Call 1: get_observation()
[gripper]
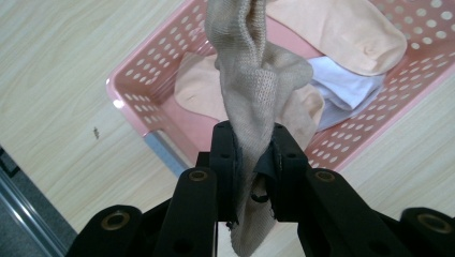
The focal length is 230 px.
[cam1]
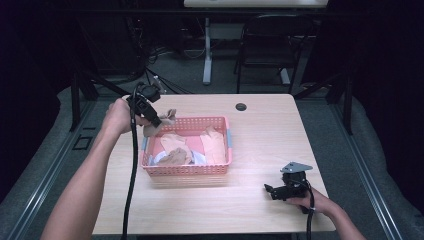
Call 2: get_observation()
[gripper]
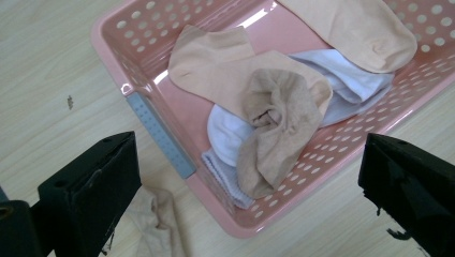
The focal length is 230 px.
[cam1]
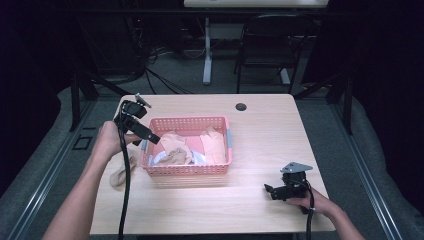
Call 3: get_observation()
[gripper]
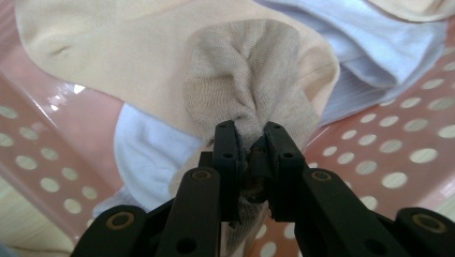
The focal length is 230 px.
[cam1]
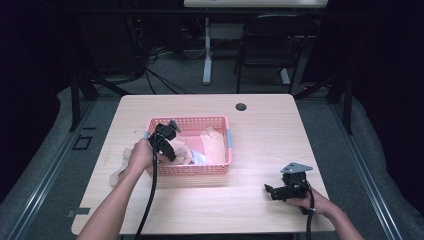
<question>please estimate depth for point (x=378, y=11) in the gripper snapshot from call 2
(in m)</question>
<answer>roughly 0.269 m</answer>
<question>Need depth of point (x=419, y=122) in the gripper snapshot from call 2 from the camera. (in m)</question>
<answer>roughly 0.275 m</answer>
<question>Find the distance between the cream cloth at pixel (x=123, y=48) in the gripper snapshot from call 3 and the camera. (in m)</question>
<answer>roughly 0.137 m</answer>
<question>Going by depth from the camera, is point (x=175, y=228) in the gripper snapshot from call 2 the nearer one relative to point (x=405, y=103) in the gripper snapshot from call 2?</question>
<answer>no</answer>
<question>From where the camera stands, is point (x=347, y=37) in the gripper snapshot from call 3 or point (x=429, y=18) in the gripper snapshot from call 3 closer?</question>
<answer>point (x=347, y=37) in the gripper snapshot from call 3</answer>
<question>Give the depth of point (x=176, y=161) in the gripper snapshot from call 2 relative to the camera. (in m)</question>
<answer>roughly 0.179 m</answer>
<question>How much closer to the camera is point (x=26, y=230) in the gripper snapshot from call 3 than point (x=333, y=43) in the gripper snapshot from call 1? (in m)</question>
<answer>0.128 m</answer>
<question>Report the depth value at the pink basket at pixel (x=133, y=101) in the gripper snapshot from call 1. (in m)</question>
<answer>roughly 0.232 m</answer>
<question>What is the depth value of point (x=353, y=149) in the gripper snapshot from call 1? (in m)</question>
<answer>roughly 0.213 m</answer>
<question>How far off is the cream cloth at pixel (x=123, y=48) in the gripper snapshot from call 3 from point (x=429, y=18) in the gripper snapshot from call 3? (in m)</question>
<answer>roughly 0.183 m</answer>
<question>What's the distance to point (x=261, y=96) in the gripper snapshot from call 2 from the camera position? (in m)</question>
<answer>roughly 0.242 m</answer>
